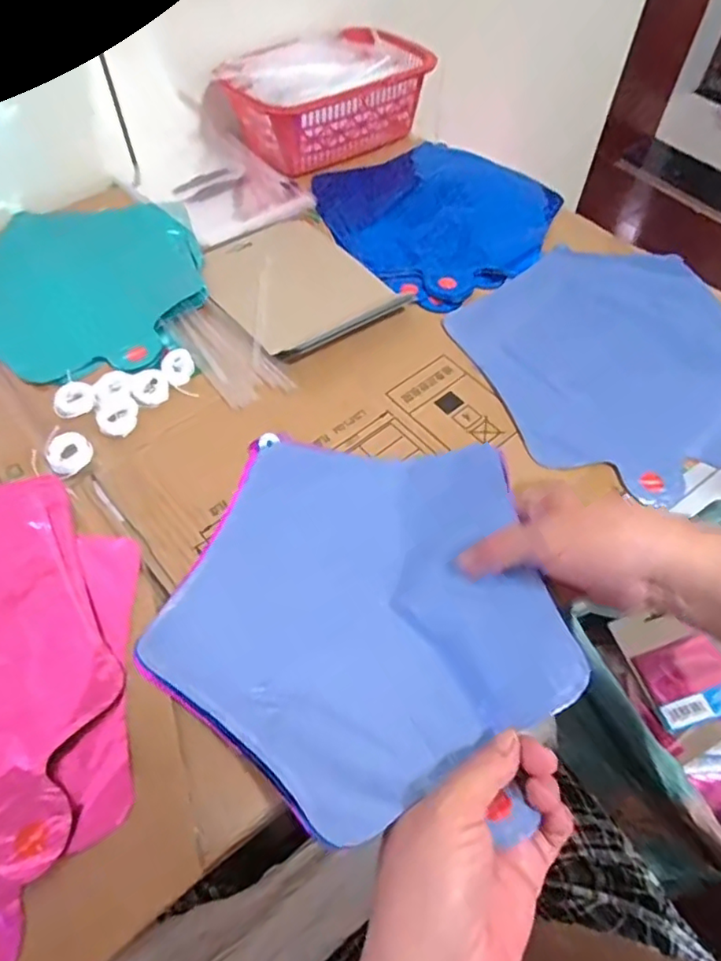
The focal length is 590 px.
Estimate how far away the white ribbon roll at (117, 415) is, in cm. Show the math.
Endpoints: (118, 393), (118, 438)
Physical size ≈ 3.2 cm
Size in the image = 438 − 393 = 45 px
Distance = focal length × physical size / size in the image = 590 × 3.2 / 45 = 42.0 cm
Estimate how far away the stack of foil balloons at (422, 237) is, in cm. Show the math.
Endpoints: (315, 200), (562, 200)
Physical size ≈ 24.6 cm
Size in the image = 562 − 315 = 247 px
Distance = focal length × physical size / size in the image = 590 × 24.6 / 247 = 58.8 cm
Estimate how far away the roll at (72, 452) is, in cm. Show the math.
Endpoints: (45, 454), (94, 454)
Physical size ≈ 3.4 cm
Size in the image = 94 − 45 = 49 px
Distance = focal length × physical size / size in the image = 590 × 3.4 / 49 = 40.9 cm
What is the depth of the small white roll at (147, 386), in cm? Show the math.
Endpoints: (129, 388), (170, 388)
Physical size ≈ 3.0 cm
Size in the image = 170 − 129 = 41 px
Distance = focal length × physical size / size in the image = 590 × 3.0 / 41 = 43.2 cm
